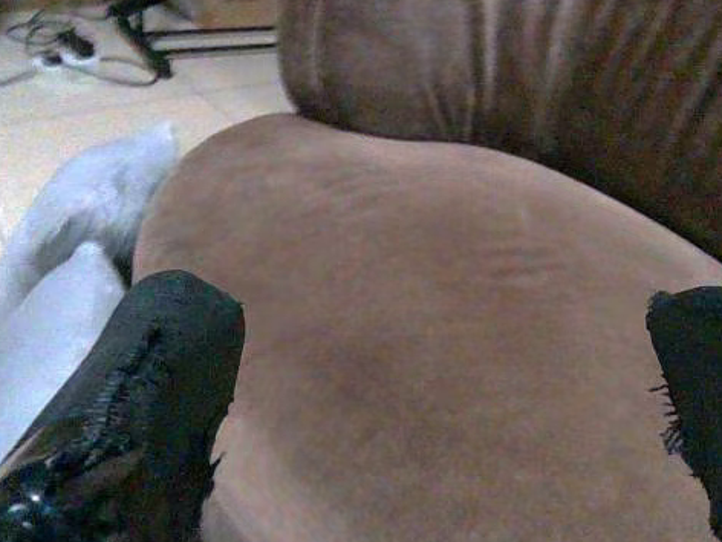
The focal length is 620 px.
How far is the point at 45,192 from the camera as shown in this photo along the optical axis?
566 millimetres

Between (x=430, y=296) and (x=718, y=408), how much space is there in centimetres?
34.7

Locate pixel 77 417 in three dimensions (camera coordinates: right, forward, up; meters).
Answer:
(-0.027, 0.063, -0.014)

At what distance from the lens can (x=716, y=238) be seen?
1.912ft

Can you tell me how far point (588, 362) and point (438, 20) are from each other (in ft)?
1.314

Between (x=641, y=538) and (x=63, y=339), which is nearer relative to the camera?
(x=641, y=538)

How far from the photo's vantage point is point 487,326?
16.24 inches

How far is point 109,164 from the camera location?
1.961 ft

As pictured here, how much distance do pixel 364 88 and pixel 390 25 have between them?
69mm

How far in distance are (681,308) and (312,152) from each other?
0.527m

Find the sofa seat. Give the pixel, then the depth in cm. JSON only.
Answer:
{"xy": [445, 349], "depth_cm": 39.3}

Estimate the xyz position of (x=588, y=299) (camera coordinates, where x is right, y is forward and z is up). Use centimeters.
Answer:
(17.2, 46.1, -2.2)

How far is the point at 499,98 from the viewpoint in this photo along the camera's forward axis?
2.222 ft

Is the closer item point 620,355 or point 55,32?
point 620,355

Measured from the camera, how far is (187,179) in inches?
22.27

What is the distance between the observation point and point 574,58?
63.8cm

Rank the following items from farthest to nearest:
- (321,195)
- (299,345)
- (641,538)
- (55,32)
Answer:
(55,32), (321,195), (299,345), (641,538)

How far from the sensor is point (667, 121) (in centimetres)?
59.2
